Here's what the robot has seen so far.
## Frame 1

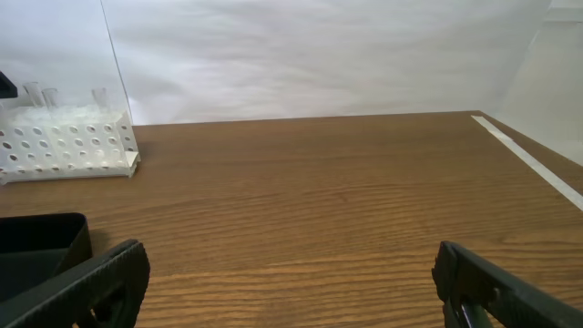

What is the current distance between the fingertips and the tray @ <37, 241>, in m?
About 0.352m
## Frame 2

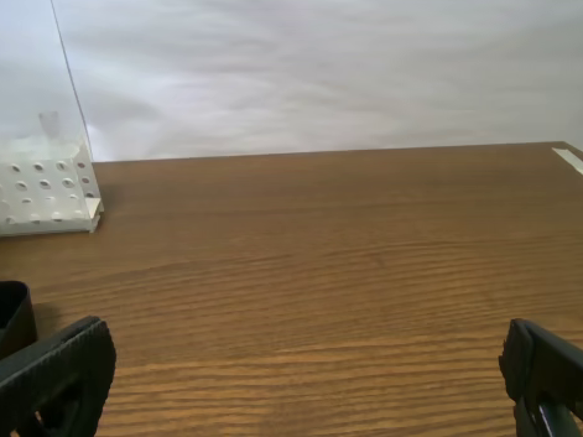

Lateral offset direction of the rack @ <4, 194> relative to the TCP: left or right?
Left
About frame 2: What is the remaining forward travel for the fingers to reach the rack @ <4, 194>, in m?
About 0.291m
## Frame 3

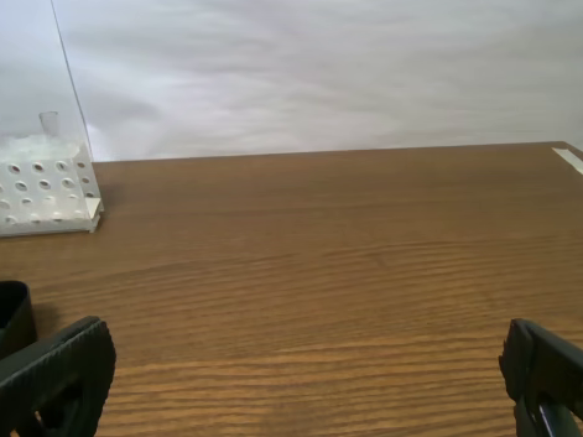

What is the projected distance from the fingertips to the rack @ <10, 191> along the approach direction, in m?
About 0.294m
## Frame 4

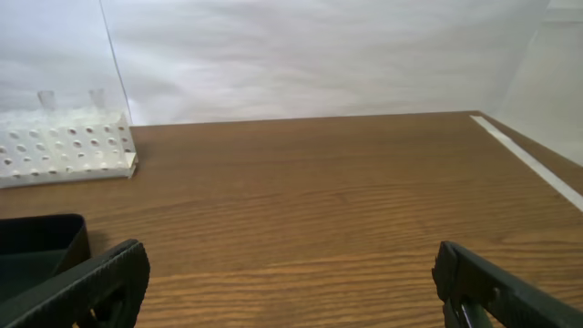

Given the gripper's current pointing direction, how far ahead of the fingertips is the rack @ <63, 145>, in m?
About 0.290m
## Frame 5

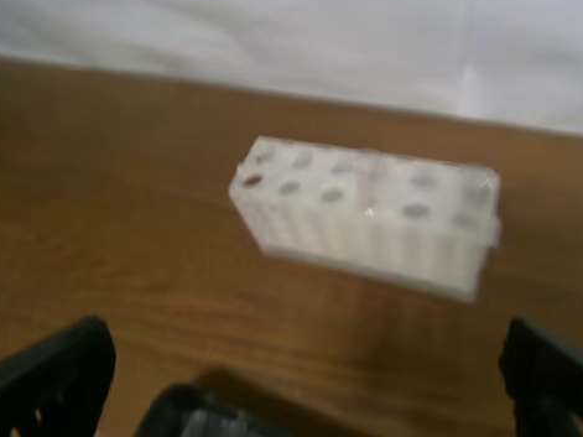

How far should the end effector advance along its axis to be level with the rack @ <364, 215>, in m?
About 0.164m
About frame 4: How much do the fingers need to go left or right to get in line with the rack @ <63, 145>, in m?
0.314m to the left
